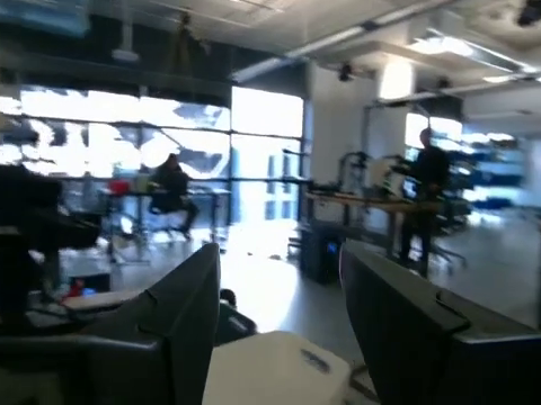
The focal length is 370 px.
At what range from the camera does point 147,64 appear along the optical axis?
4564 millimetres

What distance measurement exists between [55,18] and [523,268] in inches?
233.34

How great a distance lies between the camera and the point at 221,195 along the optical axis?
16.473ft

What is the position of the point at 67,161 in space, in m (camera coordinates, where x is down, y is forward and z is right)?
(-0.487, 4.203, -2.409)

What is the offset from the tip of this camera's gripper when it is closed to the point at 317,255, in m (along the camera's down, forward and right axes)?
(0.543, 3.763, 0.478)

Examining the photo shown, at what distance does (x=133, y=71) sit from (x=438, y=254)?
441.6cm

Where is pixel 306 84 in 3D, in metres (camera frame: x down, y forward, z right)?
(-1.727, 5.386, 0.512)

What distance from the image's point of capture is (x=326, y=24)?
14.214 feet

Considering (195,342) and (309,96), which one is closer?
(195,342)

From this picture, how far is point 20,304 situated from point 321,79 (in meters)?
5.157

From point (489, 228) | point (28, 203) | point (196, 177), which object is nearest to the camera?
point (28, 203)

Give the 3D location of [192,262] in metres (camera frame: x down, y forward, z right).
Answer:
(0.015, 0.089, -0.019)

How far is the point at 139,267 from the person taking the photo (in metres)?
3.971

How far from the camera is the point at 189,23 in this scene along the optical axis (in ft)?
14.551

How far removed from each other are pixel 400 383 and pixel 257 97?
537.3 centimetres

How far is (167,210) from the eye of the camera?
4451mm

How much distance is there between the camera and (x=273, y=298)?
3238 millimetres

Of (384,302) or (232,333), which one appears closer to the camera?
(384,302)

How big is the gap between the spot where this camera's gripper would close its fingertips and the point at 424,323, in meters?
0.049

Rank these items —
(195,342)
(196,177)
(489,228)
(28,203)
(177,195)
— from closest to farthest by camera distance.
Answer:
(195,342) < (28,203) < (177,195) < (196,177) < (489,228)

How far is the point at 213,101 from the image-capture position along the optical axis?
494.0cm

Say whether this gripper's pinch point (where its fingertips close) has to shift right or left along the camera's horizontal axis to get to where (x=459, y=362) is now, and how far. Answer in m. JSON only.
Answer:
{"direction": "right", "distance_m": 0.024}

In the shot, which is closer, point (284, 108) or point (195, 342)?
point (195, 342)

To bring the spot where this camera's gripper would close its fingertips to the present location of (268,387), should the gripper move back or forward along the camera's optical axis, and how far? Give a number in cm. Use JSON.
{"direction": "forward", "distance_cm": 39.9}

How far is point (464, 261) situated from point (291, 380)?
454.0 centimetres

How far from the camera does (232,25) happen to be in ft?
14.540

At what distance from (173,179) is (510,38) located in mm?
4413
